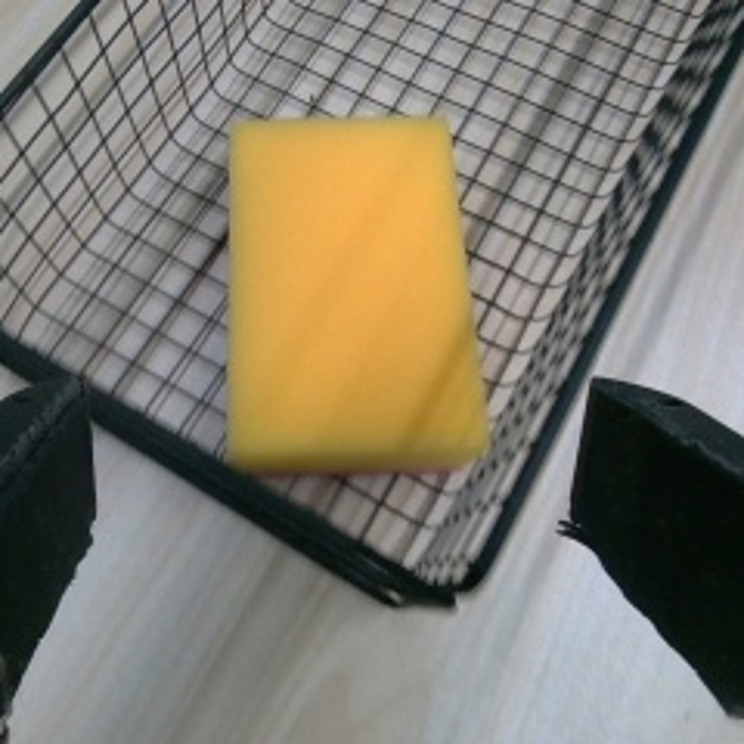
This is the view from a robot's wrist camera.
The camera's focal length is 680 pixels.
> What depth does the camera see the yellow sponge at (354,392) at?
I'd estimate 17.9cm.
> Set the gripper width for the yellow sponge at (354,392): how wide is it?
Best guess: 6.6cm.
